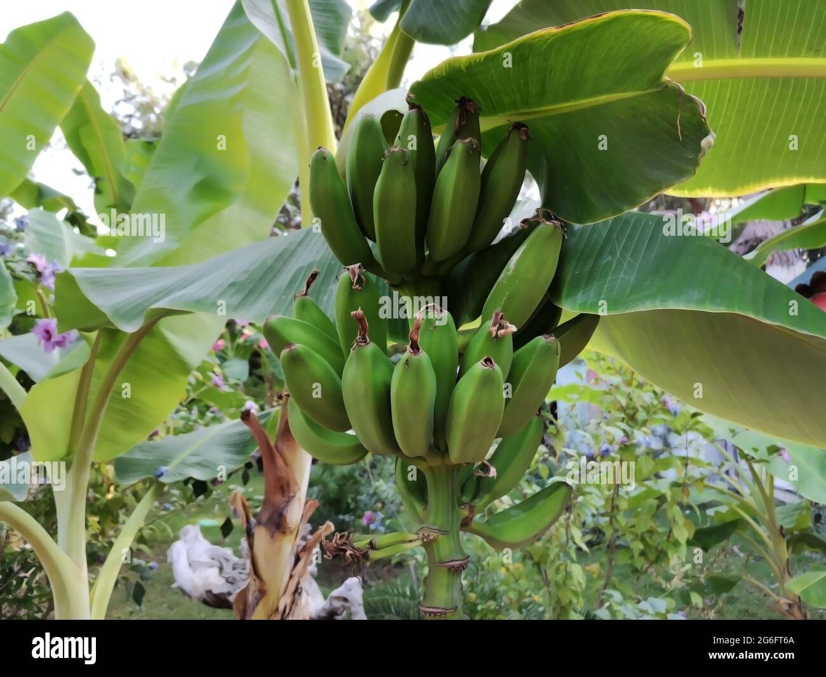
Farther one, pixel (708, 47) or the large green banana leaf @ (585, 108)?
Answer:
pixel (708, 47)
how far is the banana stem @ (443, 544) from pixel (817, 403) in real life
A rough figure will do.
Answer:
approximately 42cm
I want to know how far the banana stem @ (443, 544) is from the camera. A rough figure will do.
Answer:
approximately 65cm
Find the depth of the banana bunch. A rough figure will do.
Answer:
approximately 66cm
Depth reading at pixel (817, 403)? A rough figure will do.
Answer:
approximately 80cm
Give the depth of pixel (785, 310) relative to the camera. A rough figure will do.
Answer:
approximately 67cm
How far into the scene is pixel (541, 359), counting from the camera? A rough figure will do.
Answer:
approximately 65cm
